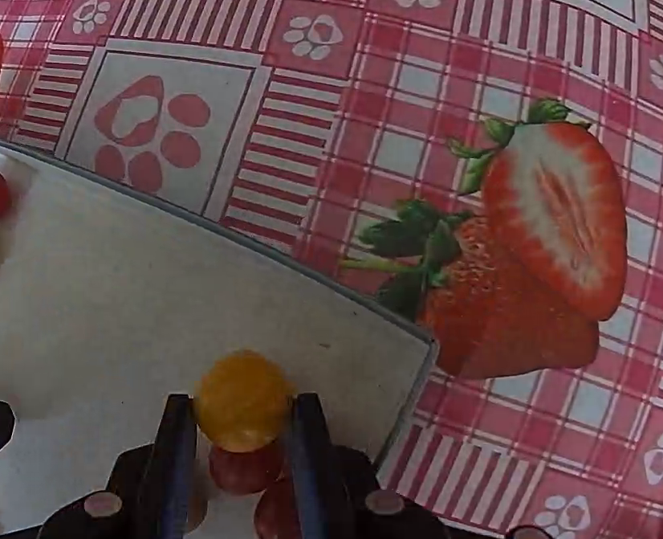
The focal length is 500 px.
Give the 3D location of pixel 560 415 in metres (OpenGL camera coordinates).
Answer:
(0.069, -0.041, -0.131)

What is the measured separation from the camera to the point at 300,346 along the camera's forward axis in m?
0.14

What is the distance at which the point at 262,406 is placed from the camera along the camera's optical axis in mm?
107

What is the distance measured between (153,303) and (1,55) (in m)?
0.14

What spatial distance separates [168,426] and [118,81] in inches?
5.12

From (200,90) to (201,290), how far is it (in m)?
0.07

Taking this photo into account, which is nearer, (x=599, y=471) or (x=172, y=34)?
(x=599, y=471)

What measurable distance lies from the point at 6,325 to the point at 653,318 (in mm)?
224

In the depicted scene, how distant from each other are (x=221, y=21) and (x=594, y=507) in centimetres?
20.3

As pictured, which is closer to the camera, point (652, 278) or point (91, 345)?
point (652, 278)

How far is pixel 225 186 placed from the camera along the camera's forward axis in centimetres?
15.2

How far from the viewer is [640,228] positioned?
0.432ft

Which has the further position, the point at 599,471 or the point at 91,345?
the point at 91,345

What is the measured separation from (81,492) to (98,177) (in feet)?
0.36

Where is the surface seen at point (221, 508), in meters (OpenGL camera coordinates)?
(-0.032, -0.075, -0.139)

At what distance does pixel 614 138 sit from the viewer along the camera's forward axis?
13.5 centimetres

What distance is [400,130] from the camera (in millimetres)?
145

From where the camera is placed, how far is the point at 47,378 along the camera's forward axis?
15.1cm

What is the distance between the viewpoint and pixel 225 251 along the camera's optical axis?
0.15m

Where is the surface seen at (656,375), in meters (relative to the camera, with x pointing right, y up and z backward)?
(0.103, -0.031, -0.127)

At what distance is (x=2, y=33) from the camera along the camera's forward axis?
17.3 cm
